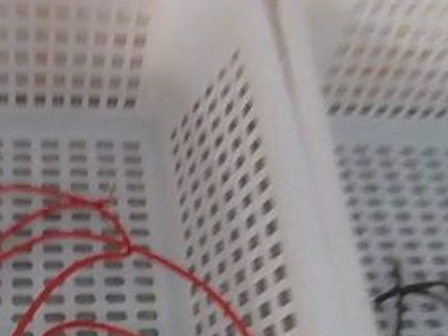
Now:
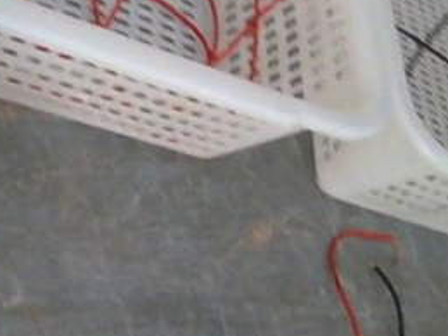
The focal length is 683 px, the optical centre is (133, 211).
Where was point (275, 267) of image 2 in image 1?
out of view
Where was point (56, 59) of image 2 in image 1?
out of view
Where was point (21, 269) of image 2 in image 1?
out of view
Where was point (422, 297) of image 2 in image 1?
out of view
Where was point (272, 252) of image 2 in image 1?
out of view
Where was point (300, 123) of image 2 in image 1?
out of view
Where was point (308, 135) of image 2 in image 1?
out of view
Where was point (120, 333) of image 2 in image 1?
out of view
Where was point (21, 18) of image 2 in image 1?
out of view
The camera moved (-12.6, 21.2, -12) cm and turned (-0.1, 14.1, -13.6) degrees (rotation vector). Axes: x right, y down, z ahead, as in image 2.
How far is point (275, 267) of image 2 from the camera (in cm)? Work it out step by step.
Match in image 1: out of view, so can't triangulate
Depth ≈ 39.4 cm
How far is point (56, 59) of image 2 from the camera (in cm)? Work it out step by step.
Match in image 1: out of view, so can't triangulate
Depth ≈ 28.0 cm
